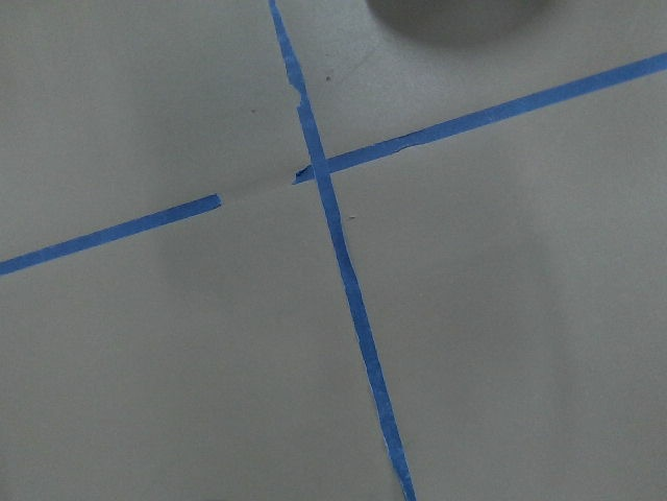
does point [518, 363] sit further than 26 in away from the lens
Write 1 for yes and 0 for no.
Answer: 0
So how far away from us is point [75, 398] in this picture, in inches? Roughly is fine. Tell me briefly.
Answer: Looks like 13 in.
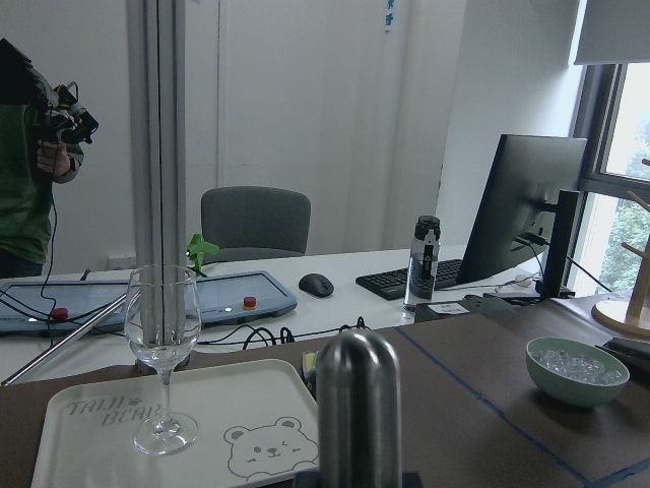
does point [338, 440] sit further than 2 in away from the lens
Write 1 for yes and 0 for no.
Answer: 1
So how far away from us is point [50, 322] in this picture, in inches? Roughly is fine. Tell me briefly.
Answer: Looks like 36 in.
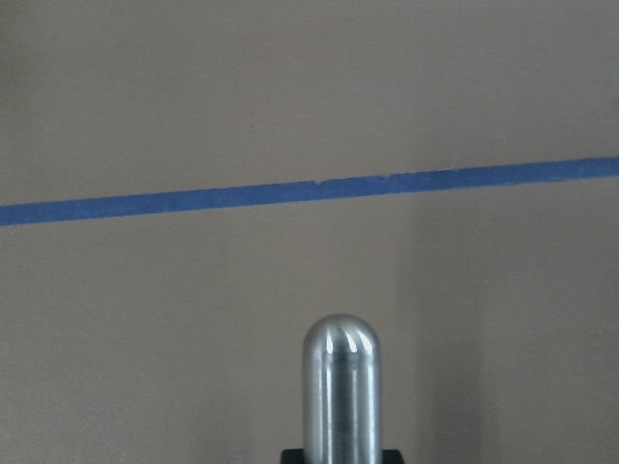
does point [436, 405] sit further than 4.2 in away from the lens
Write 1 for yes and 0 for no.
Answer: 1
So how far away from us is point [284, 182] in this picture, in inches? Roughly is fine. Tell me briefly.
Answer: Looks like 9 in.
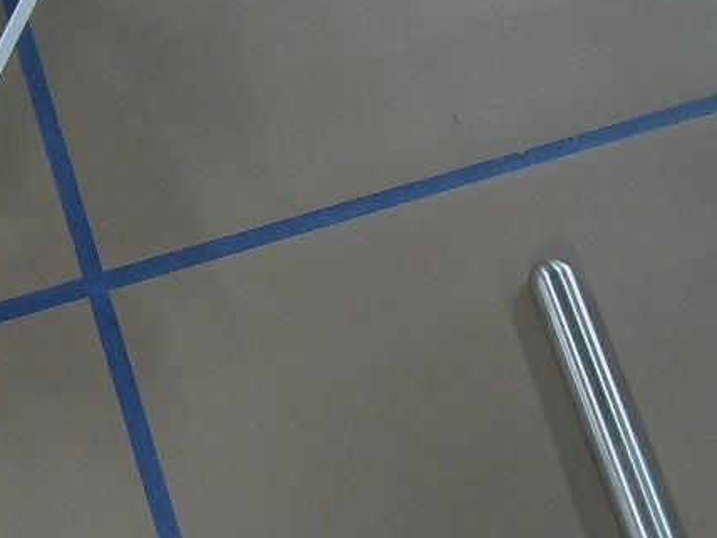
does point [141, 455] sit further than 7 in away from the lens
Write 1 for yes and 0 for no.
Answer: 1
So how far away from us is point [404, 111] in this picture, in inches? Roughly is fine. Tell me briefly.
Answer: Looks like 17 in.
